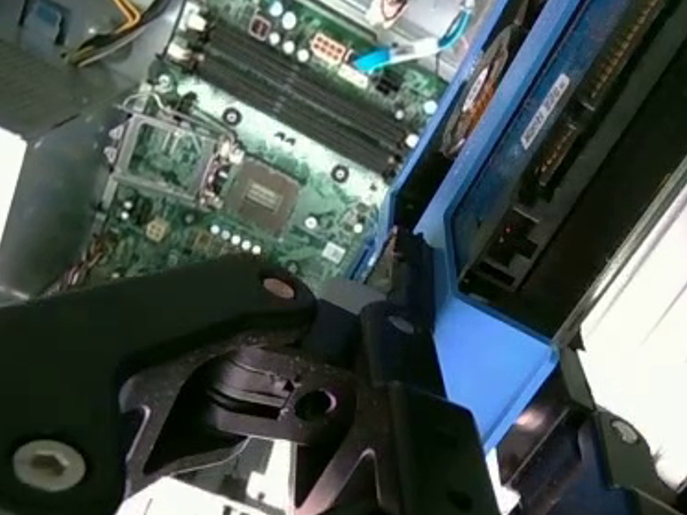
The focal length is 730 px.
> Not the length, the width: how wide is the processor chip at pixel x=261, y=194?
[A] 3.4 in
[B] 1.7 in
B
